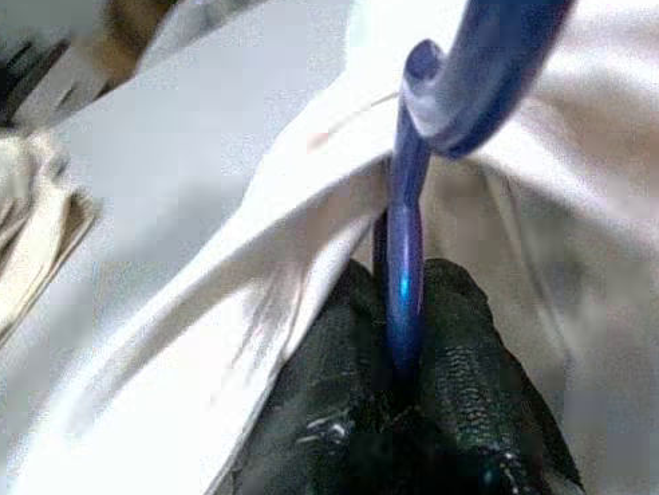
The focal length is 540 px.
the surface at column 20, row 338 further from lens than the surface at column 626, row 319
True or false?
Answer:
true
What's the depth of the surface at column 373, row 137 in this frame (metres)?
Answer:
0.079
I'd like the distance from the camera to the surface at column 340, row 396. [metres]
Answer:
0.061
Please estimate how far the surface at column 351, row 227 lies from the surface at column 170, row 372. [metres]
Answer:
0.034
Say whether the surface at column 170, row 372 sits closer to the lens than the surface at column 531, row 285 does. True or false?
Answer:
true
